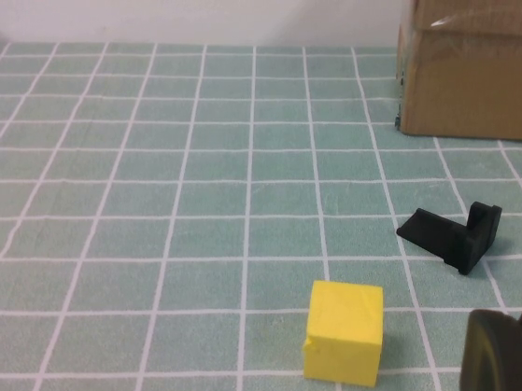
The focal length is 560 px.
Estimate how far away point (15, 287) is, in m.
0.32
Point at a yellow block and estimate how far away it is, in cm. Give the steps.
Pixel: (345, 332)
Edges: (338, 382), (351, 283)
Span in pixels = √((351 - 338)² + (382 - 283)²) = 100 px
True span ≈ 4.7 cm
Depth = focal length × true span / span in pixels = 560 × 4.7 / 100 = 26.3 cm
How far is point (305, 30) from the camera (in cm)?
56.6
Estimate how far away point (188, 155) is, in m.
0.42
